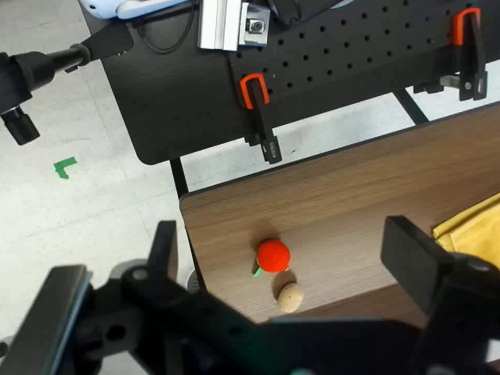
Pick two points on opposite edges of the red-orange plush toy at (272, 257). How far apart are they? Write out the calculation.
Physical span: about 5.5 cm
Endpoints: (270, 272), (276, 240)
Span in pixels = sqrt((276 - 270)^2 + (272 - 240)^2) = 33 px
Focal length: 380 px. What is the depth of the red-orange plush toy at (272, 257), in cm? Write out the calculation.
Depth = focal length * physical span / span in pixels = 380 * 5.5 / 33 = 63.3 cm
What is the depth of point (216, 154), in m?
1.427
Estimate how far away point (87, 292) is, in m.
0.104
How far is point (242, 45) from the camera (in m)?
0.452
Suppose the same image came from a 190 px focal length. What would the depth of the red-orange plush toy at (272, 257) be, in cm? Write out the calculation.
Depth = focal length * physical span / span in pixels = 190 * 5.5 / 33 = 31.7 cm
